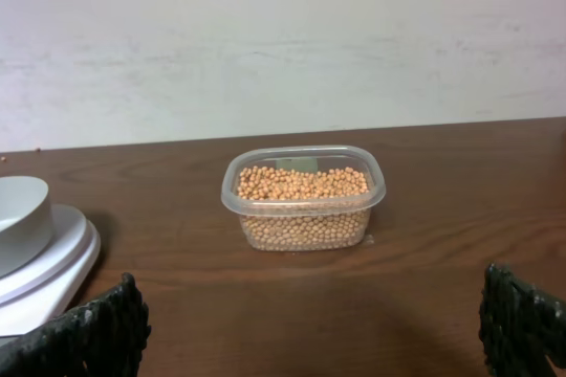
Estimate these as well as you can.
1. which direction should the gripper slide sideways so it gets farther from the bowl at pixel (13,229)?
Right
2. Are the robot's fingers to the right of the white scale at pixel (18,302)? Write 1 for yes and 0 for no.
1
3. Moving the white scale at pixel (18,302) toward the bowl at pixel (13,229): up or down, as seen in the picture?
Up
